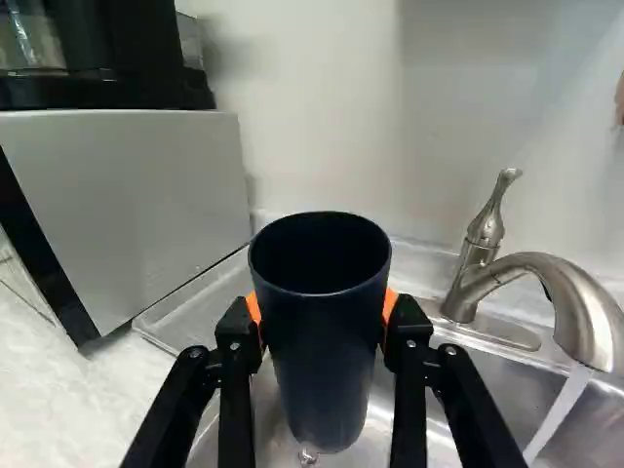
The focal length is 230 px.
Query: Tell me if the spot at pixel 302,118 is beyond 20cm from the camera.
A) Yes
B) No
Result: A
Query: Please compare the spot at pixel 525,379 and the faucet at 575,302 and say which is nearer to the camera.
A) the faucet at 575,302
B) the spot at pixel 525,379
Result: A
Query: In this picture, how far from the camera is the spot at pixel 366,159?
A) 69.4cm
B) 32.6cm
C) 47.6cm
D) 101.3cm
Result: C
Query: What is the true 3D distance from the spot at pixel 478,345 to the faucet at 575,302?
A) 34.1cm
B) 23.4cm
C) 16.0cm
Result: B
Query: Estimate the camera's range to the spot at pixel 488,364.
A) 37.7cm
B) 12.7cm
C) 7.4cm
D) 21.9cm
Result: A
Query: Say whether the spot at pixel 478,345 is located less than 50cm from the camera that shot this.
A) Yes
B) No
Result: A
